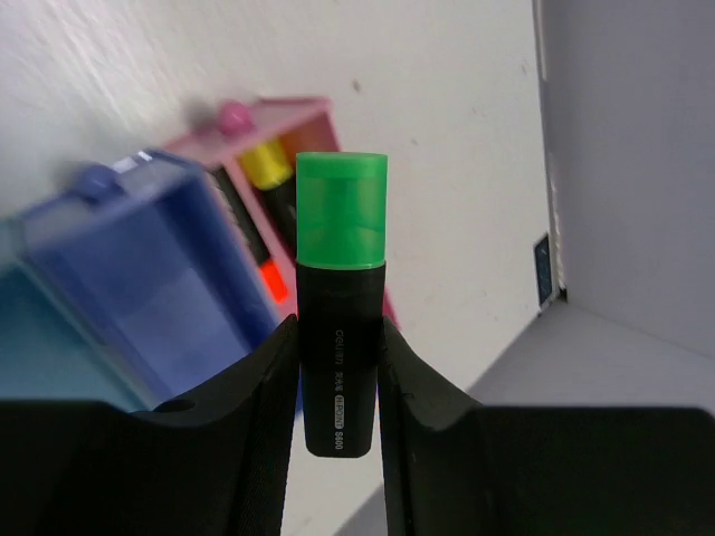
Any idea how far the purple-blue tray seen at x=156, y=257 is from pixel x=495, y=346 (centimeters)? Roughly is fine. 43 centimeters
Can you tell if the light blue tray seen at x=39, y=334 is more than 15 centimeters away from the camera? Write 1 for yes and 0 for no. 1
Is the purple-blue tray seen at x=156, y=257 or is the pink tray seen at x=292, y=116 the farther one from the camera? the purple-blue tray
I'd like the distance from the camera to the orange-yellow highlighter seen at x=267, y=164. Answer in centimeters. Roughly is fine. 27 centimeters
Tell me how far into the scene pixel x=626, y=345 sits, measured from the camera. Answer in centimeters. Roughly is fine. 58 centimeters
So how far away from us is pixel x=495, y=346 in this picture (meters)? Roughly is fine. 0.56 meters
